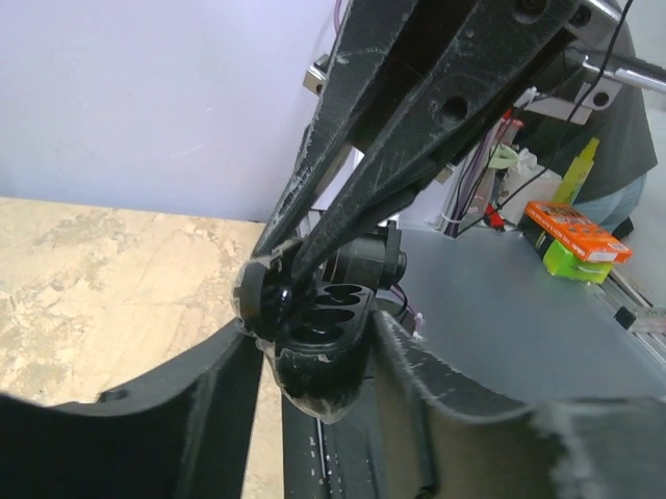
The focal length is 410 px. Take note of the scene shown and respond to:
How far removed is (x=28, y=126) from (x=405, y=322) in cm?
64.1

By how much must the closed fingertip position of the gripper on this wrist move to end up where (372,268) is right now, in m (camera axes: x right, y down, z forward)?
(0.042, -0.008, 0.280)

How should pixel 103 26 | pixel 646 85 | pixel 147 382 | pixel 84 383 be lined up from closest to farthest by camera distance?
pixel 147 382 → pixel 84 383 → pixel 646 85 → pixel 103 26

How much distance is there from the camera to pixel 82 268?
52.5 centimetres

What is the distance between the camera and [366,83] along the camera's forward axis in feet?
0.409

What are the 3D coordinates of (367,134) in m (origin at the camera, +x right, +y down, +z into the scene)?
(0.010, -0.041, 0.141)

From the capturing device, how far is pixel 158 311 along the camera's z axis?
49.0 centimetres

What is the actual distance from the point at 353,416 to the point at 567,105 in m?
0.637

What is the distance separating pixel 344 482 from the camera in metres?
0.361

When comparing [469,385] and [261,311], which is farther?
[261,311]

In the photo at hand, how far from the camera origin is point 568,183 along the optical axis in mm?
840

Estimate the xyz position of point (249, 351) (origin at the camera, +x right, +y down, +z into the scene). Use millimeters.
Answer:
(-27, 30, 121)

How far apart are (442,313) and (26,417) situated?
1.900ft

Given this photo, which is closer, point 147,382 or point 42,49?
point 147,382

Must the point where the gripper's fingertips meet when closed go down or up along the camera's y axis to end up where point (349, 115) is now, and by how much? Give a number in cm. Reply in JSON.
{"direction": "up", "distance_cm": 6.7}

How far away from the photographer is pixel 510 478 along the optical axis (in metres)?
0.042

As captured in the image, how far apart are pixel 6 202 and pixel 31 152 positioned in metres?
0.089

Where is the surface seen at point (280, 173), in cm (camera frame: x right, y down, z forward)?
(-10.4, -14.0, 71.4)

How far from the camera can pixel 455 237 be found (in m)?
0.787

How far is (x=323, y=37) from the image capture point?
60.1 cm

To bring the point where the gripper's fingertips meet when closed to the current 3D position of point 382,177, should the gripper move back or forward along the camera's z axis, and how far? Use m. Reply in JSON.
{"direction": "back", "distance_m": 0.018}

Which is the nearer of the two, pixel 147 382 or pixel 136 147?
pixel 147 382

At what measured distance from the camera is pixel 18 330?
1.406 ft

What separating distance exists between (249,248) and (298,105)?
244mm

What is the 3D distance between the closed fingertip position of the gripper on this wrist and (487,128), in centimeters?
9.6

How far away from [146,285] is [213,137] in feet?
0.898

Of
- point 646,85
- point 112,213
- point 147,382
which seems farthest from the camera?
point 112,213
